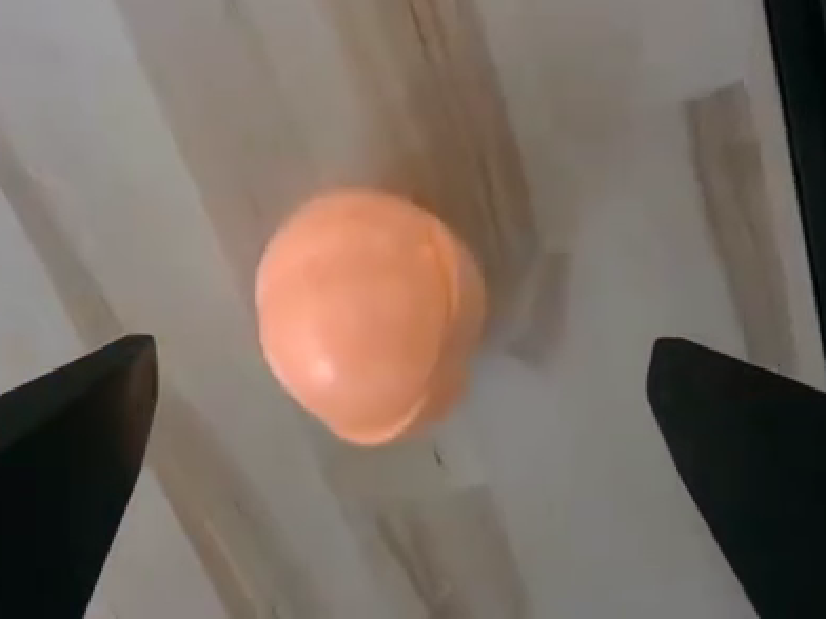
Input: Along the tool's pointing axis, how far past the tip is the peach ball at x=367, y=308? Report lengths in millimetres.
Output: 37 mm.
